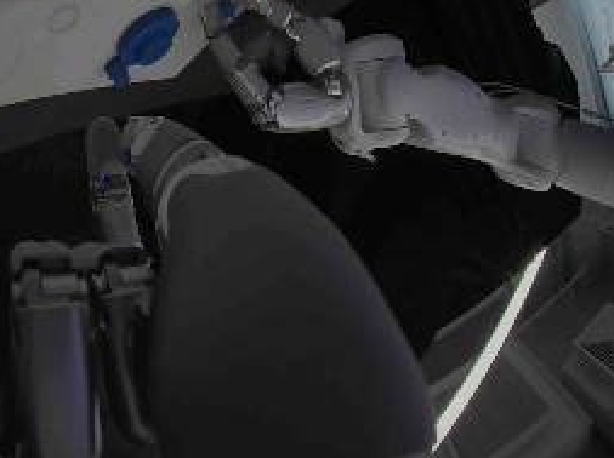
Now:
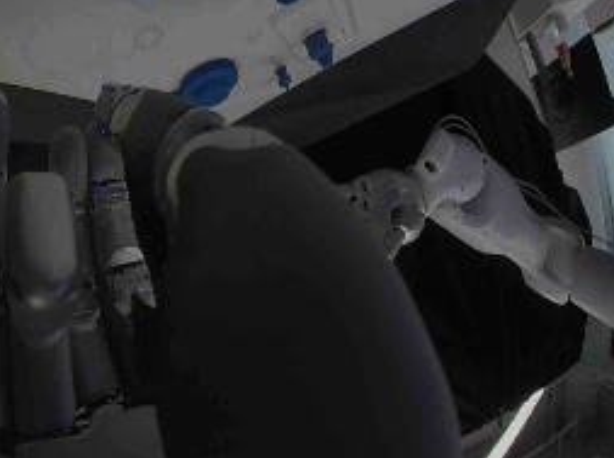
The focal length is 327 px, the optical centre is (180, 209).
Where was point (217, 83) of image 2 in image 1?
[156, 36]
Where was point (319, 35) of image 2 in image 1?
out of view
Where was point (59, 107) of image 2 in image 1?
out of view
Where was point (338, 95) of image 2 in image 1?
[295, 3]
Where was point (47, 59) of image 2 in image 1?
out of view
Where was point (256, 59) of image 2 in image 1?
out of view
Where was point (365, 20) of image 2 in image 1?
out of view
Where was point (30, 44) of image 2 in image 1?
out of view
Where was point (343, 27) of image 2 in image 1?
out of view
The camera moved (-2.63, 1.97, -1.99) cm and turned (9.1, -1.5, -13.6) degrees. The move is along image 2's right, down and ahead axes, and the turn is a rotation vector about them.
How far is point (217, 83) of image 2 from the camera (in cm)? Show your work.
Match in image 1: (156, 36)
Lens distortion: too large to triangulate
Estimated depth ≈ 30.5 cm
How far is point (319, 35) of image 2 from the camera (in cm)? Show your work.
Match in image 1: out of view, so can't triangulate
Estimated depth ≈ 27.9 cm
